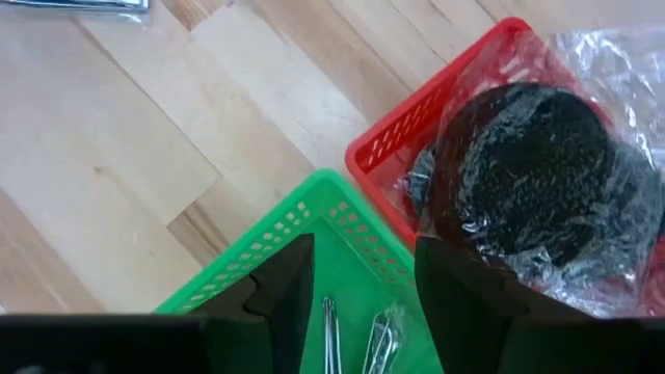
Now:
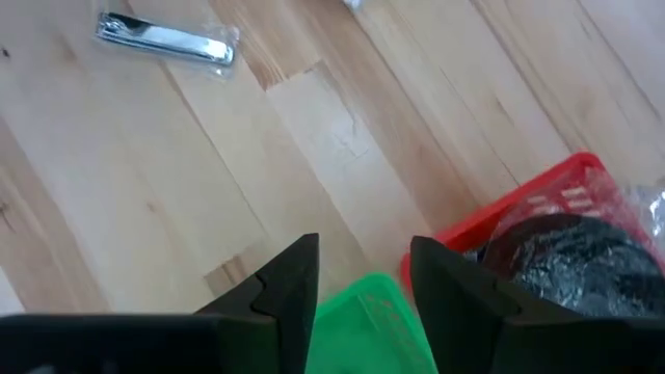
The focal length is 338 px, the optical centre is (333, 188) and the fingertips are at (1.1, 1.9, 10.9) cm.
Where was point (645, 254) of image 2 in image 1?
[579, 99]
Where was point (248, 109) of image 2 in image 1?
[176, 53]
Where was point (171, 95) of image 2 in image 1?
[93, 51]
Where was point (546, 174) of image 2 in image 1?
[472, 46]
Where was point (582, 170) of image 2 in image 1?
[510, 37]
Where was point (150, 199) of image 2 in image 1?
[97, 164]
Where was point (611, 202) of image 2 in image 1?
[539, 57]
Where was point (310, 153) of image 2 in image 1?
[249, 85]
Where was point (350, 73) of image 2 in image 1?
out of view
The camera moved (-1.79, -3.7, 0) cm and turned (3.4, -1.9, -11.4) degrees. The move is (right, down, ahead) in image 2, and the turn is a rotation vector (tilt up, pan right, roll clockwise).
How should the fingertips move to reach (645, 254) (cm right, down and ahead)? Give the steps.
In image 1: (579, 99)
Lens distortion: small
Corrected for the turn = (579, 99) rotated by (-3.4, 1.9, 11.4) degrees = (605, 170)
Disparity in y = 170 - 254 = -84 px
Pixels from centre = 170 - 188 = -18 px
Depth = (focal length * move down - pixels from centre * move ahead) / disparity = (338 * (-3.7) - (-18) * 0) / (-84) = (-1250.6 - 0) / (-84) = -1250.6 / (-84) = 14.9 cm
Right of the camera = (x - centre x) * depth / focal length = (645 - 333) * 14.9 / 338 = 13.8 cm
Down from the camera = (y - centre y) * depth / focal length = (254 - 188) * 14.9 / 338 = 2.9 cm
Offset = (right, down, depth) - fingertips = (13.8, 2.9, 14.9) - (1.1, 1.9, 10.9) = (12.7, 1.0, 4.0) cm
Between the fingers? no
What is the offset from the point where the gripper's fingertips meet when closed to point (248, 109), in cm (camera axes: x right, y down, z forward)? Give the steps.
In image 1: (176, 53)
Lens distortion: small
Corrected for the turn = (176, 53) rotated by (-3.4, 1.9, 11.4) degrees = (219, 51)
Disparity in y = 51 - 109 = -58 px
Pixels from centre = 51 - 188 = -137 px
Depth = (focal length * move down - pixels from centre * move ahead) / disparity = (338 * (-3.7) - (-137) * 0) / (-58) = (-1250.6 - 0) / (-58) = -1250.6 / (-58) = 21.6 cm
Right of the camera = (x - centre x) * depth / focal length = (248 - 333) * 21.6 / 338 = -5.4 cm
Down from the camera = (y - centre y) * depth / focal length = (109 - 188) * 21.6 / 338 = -5.0 cm
Offset = (right, down, depth) - fingertips = (-5.4, -5.0, 21.6) - (1.1, 1.9, 10.9) = (-6.5, -6.9, 10.7) cm
Between the fingers? no
